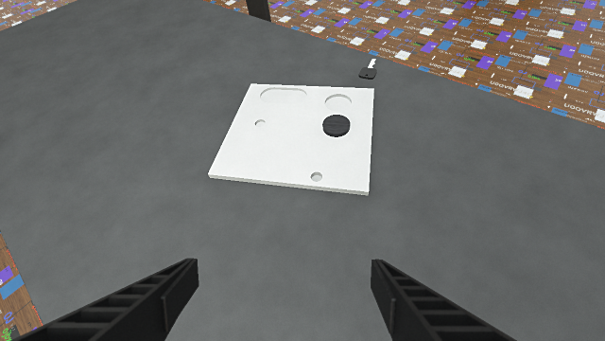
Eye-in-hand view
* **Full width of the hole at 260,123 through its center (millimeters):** 15 mm
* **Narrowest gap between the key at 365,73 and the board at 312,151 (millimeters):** 33 mm
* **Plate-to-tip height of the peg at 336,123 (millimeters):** 6 mm
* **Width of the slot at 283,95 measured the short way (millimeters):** 37 mm
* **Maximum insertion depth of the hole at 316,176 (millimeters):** 7 mm
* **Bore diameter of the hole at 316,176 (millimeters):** 14 mm
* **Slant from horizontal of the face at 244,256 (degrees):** 0°
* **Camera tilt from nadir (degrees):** 36°
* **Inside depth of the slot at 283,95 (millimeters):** 4 mm
